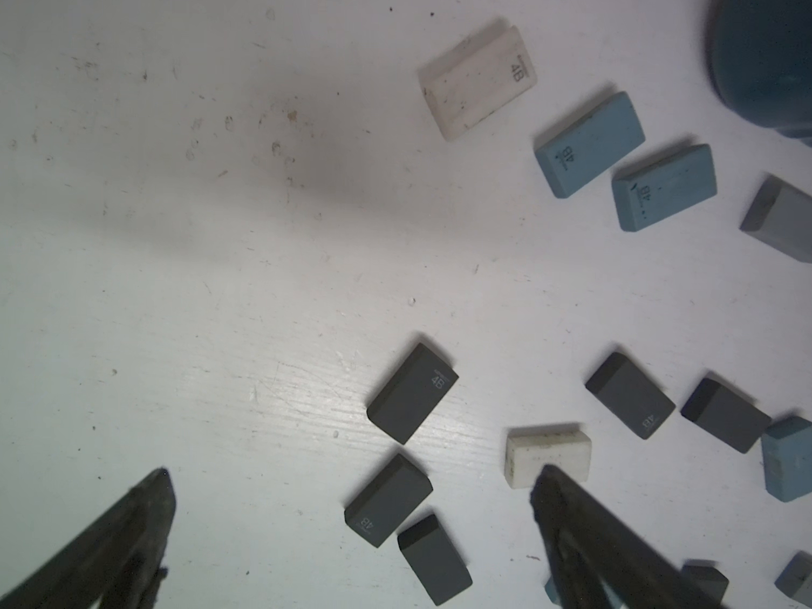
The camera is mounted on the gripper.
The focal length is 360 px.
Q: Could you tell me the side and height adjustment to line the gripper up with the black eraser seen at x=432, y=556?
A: Go 42mm to the right and 130mm down.
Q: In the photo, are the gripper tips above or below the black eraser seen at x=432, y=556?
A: In the photo, the gripper tips are above the black eraser seen at x=432, y=556.
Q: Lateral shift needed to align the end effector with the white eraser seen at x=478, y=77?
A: That's 53mm to the right.
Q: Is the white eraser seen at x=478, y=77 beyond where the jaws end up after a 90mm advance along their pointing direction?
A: yes
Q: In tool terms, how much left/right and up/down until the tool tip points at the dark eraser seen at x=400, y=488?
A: 23mm to the right and 89mm down, then it's aligned.
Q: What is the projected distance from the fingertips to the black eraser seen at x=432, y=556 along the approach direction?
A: Close to 53mm.
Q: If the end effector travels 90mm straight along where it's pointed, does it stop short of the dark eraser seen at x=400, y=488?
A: no
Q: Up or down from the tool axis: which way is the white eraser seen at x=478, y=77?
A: In the gripper's own frame, pointing straight at the white eraser seen at x=478, y=77 requires the gripper to move up.
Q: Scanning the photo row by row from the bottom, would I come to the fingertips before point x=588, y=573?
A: No.
